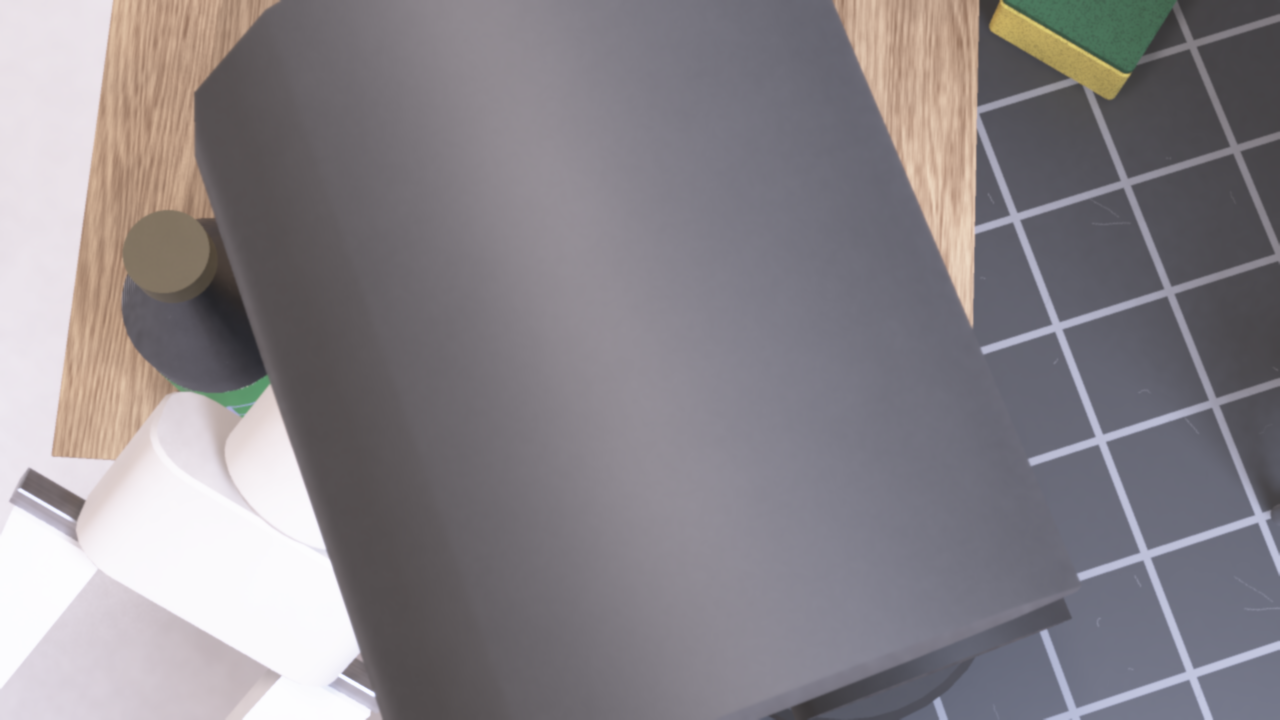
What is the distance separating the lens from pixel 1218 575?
82.4 cm

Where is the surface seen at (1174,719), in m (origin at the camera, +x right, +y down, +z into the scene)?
(0.232, 0.156, 0.810)

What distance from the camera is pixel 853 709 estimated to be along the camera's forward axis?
77.4 centimetres

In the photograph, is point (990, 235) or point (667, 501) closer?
point (667, 501)

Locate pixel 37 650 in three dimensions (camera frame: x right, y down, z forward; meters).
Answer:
(-0.512, 0.247, 1.585)

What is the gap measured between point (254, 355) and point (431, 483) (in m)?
0.47

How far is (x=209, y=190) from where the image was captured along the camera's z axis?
0.29 m

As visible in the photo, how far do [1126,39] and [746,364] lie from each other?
65.4cm

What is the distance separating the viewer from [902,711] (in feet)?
2.54

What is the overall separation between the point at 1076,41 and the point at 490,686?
0.67 meters

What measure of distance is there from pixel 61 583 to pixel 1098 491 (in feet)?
1.55

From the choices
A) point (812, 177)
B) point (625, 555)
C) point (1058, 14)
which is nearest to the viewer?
point (625, 555)

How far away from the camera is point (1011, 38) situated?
2.875 ft

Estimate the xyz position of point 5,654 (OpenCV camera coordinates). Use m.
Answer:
(-0.189, 0.088, 0.557)

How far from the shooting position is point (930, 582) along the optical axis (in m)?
0.24

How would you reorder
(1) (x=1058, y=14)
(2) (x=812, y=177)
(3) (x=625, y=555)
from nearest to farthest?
(3) (x=625, y=555)
(2) (x=812, y=177)
(1) (x=1058, y=14)

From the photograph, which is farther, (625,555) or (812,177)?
(812,177)

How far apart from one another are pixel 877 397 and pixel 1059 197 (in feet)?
2.12

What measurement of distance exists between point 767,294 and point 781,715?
0.56 meters

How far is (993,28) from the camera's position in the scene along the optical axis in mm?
878

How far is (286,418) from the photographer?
0.931ft

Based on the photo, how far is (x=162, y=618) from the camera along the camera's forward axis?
1.59 m
